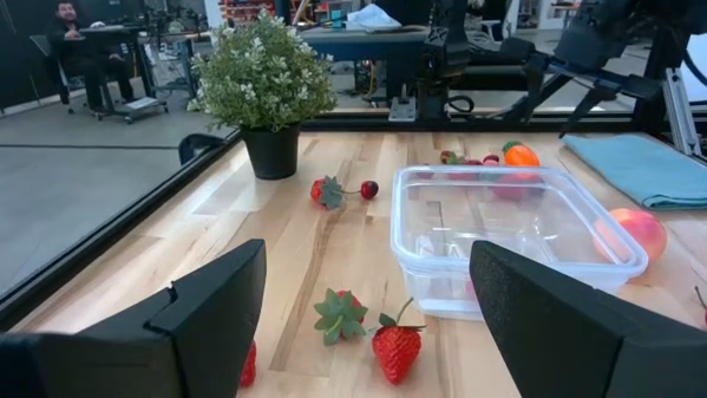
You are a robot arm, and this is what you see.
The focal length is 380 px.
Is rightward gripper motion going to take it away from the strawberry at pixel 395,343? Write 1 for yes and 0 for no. 0
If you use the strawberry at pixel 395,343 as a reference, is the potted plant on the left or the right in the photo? Left
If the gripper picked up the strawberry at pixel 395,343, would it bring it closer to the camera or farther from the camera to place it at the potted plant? Farther
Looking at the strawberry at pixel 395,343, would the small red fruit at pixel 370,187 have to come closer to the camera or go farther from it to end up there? Closer
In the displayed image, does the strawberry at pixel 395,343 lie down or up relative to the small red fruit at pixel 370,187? Down
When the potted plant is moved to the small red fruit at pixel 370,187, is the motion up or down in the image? Down
